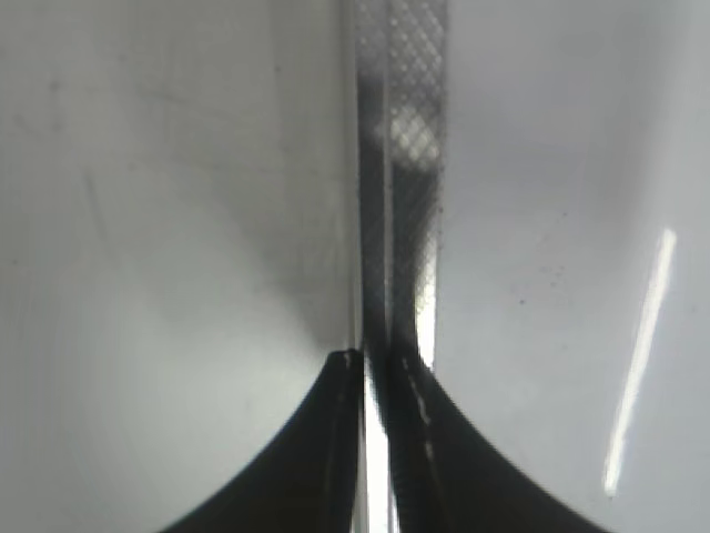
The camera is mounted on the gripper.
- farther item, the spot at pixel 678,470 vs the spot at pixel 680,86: spot at pixel 678,470
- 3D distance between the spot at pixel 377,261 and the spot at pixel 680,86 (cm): 6.9
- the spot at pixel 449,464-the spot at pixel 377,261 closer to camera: spot at pixel 449,464
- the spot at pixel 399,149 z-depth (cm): 10.5
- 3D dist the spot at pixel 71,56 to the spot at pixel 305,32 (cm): 4.0
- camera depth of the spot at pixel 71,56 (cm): 9.4
